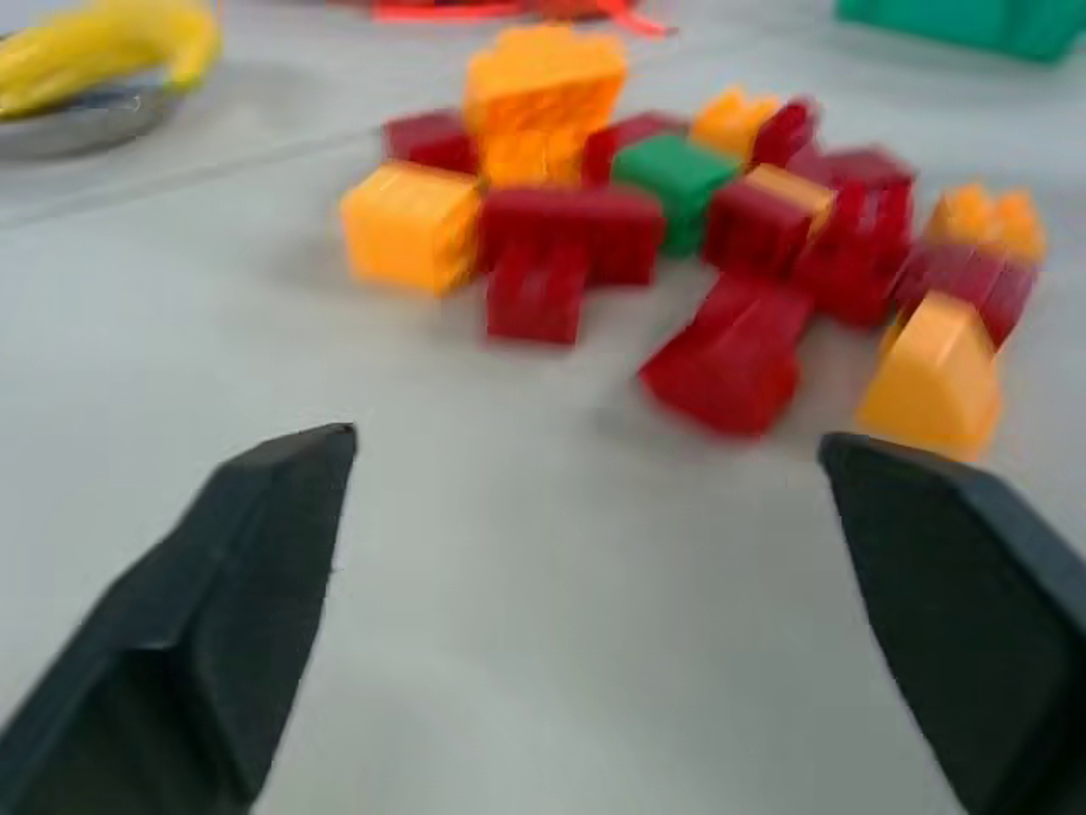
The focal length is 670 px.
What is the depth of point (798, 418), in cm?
18.8
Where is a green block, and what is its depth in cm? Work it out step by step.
Position in the image: (666, 165)
Opposite edges: (614, 157), (705, 207)
Size in the image = √((705 - 614)² + (207 - 157)²) = 104 px
Actual size ≈ 3.8 cm
Depth = focal length × actual size / size in the image = 670 × 3.8 / 104 = 24.5 cm
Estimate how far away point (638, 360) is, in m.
0.205
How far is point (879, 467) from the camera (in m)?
0.086
